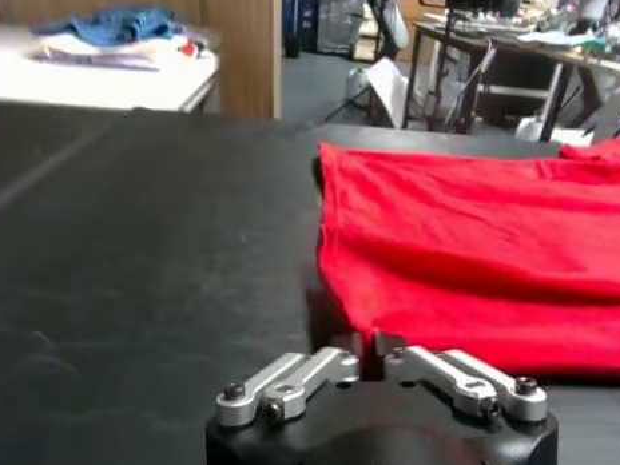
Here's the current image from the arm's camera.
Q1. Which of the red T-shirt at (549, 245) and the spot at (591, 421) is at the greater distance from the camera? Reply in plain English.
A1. From the camera's viewpoint, the farther of the red T-shirt at (549, 245) and the spot at (591, 421) is the red T-shirt at (549, 245).

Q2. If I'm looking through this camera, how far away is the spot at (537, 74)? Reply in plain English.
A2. The spot at (537, 74) lies at roughly 340.5 centimeters from the camera.

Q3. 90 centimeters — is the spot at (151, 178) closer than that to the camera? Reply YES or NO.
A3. YES

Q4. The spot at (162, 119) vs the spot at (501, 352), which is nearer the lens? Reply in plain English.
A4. In this photo, of the spot at (162, 119) and the spot at (501, 352), the one closer to the camera is the spot at (501, 352).

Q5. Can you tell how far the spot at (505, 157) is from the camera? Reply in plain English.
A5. The range from the camera to the spot at (505, 157) is 51.0 centimeters.

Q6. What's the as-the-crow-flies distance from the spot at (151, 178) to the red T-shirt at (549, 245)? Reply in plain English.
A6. Measured in 3D, the distance from the spot at (151, 178) to the red T-shirt at (549, 245) is 33.5 centimeters.

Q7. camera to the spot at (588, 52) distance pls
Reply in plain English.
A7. By my estimate, the spot at (588, 52) is 152.7 centimeters from the camera.

